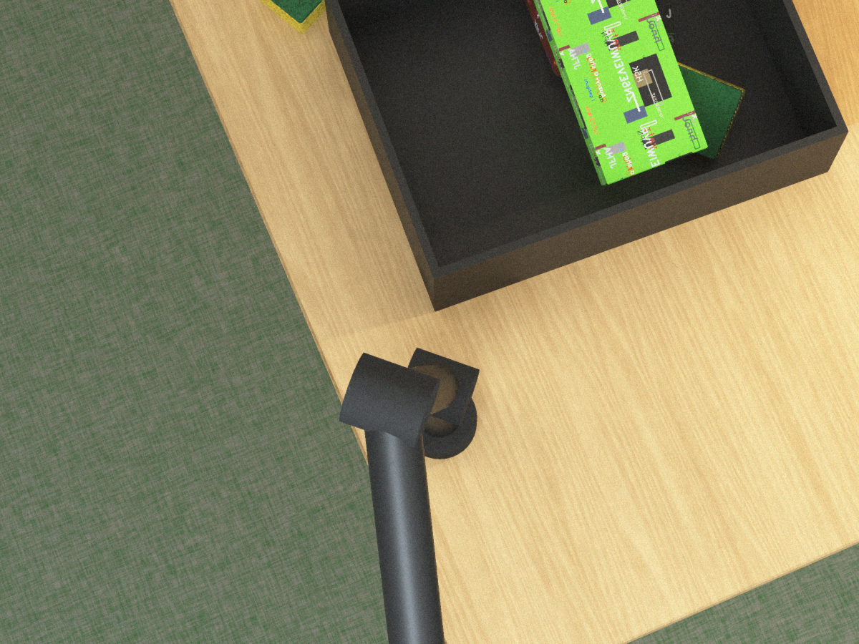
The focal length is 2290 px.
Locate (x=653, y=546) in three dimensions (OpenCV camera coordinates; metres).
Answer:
(0.206, 0.206, 2.105)

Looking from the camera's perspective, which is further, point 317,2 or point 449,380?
point 317,2

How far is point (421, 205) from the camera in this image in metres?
2.18

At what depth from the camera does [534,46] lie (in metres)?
2.22

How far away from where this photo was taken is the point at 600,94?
2.09 metres

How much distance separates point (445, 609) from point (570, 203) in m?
0.40

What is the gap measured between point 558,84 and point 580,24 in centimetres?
13.5

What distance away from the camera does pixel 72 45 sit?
290.0 centimetres

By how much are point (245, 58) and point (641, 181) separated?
402 millimetres

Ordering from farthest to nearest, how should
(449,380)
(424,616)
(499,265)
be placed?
(499,265) > (449,380) > (424,616)

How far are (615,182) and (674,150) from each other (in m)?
0.11

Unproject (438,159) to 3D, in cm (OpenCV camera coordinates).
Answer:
(0.9, -15.5, 219.3)

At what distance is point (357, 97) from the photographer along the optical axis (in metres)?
2.17

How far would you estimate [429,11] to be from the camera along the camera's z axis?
2230 millimetres

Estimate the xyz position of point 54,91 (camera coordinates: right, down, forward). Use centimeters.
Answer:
(-47.3, -29.1, 288.5)

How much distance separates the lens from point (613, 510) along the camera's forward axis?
2.11 m

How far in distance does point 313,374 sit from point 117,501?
0.28 metres

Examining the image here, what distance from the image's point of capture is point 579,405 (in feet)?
7.01

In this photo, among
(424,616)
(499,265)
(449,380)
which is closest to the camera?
(424,616)

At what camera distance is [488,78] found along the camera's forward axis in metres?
2.21

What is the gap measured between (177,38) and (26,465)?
1.880 ft

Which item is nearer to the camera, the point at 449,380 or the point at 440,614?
the point at 440,614

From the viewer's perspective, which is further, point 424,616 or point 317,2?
point 317,2
